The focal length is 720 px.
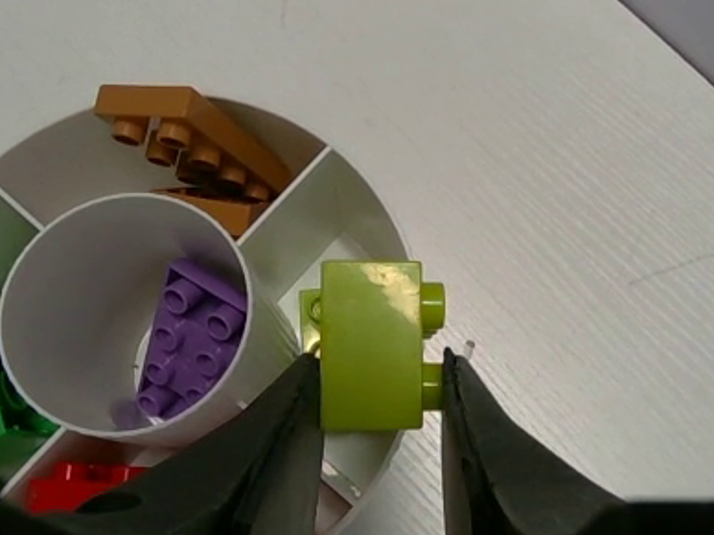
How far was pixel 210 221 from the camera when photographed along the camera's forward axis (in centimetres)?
18.5

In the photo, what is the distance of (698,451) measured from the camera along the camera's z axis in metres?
0.276

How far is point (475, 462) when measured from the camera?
8.9 cm

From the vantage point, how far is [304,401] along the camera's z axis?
0.119 meters

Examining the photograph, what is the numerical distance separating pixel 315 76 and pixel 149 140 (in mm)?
125

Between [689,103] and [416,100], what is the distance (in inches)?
4.92

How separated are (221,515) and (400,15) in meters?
0.306

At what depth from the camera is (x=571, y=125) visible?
0.320 m

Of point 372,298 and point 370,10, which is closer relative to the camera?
point 372,298

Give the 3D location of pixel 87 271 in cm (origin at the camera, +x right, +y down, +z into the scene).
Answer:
(-7.4, 0.1, 20.6)

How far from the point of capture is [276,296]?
0.270 metres

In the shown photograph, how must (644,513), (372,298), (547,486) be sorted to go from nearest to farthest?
1. (644,513)
2. (547,486)
3. (372,298)

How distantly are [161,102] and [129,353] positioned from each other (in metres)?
0.092

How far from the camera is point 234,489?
0.265 feet

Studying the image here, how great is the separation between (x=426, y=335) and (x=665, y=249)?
202 millimetres

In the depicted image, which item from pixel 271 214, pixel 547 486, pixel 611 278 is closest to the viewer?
pixel 547 486

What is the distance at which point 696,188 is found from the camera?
0.309 meters

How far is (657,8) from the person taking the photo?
0.324 meters

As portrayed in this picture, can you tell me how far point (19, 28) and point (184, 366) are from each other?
0.678 ft

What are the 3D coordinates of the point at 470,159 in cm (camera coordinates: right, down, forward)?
(5.0, -4.8, 31.8)

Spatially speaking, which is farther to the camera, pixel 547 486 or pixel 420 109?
pixel 420 109

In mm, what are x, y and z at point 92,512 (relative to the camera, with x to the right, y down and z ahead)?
(-26, 24, 73)

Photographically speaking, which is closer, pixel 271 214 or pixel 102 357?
pixel 271 214
